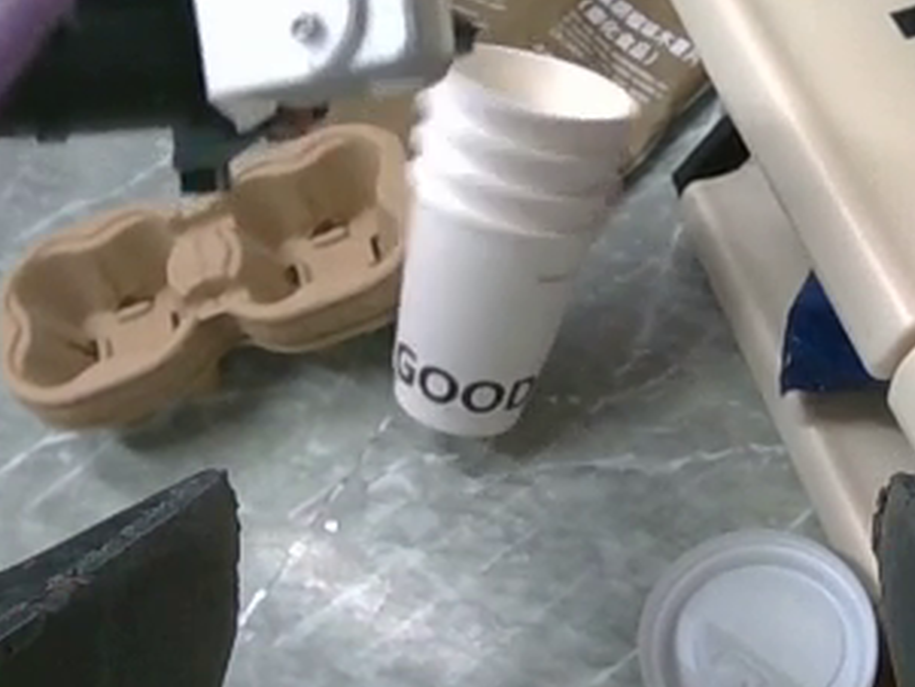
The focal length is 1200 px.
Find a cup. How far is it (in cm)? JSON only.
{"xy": [490, 281], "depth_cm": 47.2}
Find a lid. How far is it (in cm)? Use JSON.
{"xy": [758, 627], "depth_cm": 47.7}
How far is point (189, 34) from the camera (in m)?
0.290
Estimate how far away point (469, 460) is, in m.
0.572
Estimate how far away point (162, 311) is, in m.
0.614
